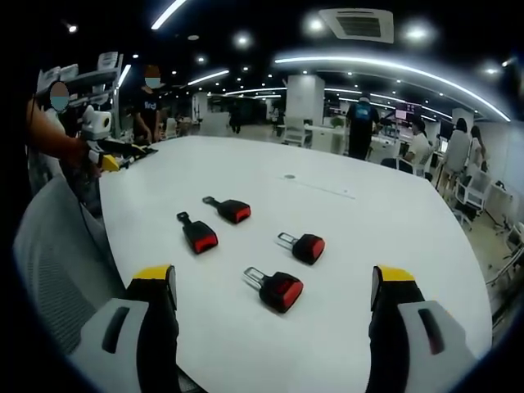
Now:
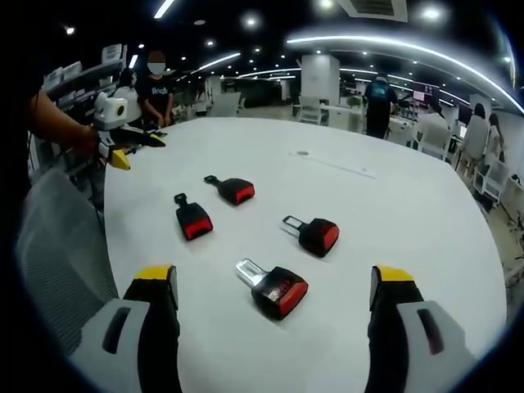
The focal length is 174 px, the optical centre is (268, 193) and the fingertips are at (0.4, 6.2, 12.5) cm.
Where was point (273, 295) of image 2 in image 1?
[277, 292]
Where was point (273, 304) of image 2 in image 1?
[277, 299]
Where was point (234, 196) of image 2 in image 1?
[234, 216]
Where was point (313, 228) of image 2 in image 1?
[304, 241]
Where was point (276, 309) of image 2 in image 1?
[280, 304]
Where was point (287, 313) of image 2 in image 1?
[289, 306]
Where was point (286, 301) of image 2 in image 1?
[288, 297]
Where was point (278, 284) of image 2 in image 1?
[280, 284]
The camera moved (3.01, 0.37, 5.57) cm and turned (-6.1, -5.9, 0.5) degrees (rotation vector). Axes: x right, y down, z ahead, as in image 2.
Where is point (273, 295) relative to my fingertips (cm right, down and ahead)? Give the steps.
In image 1: (277, 292)
Lens distortion: significant, but it mostly cancels in the depth
Corrected for the turn = (277, 292) rotated by (6.1, 5.9, -0.5) degrees = (295, 270)
Shift in y = 270 - 295 = -25 px
Pixels from centre = 270 - 193 = 77 px
Depth = (focal length · move down - pixels from centre · move ahead) / shift = (174 · 0.37 - 77 · 5.57) / (-25) = (64.38 - 428.89) / (-25) = -364.51 / (-25) = 14.6 cm
Right of the camera ≈ 0.5 cm
Down from the camera ≈ 9.7 cm
Offset = (right, down, depth) - fingertips = (0.5, 9.7, 14.6) - (0.4, 6.2, 12.5) = (0.1, 3.5, 2.1) cm
Between the fingers? no
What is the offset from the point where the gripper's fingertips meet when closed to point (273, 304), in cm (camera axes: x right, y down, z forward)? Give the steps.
In image 1: (277, 299)
Lens distortion: significant, but it mostly cancels in the depth
Corrected for the turn = (277, 299) rotated by (6.1, 5.9, -0.5) degrees = (295, 276)
Shift in y = 276 - 304 = -28 px
Pixels from centre = 276 - 193 = 83 px
Depth = (focal length · move down - pixels from centre · move ahead) / shift = (174 · 0.37 - 83 · 5.57) / (-28) = (64.38 - 462.31) / (-28) = -397.93 / (-28) = 14.2 cm
Right of the camera ≈ 0.5 cm
Down from the camera ≈ 10.6 cm
Offset = (right, down, depth) - fingertips = (0.5, 10.6, 14.2) - (0.4, 6.2, 12.5) = (0.1, 4.4, 1.7) cm
Between the fingers? no
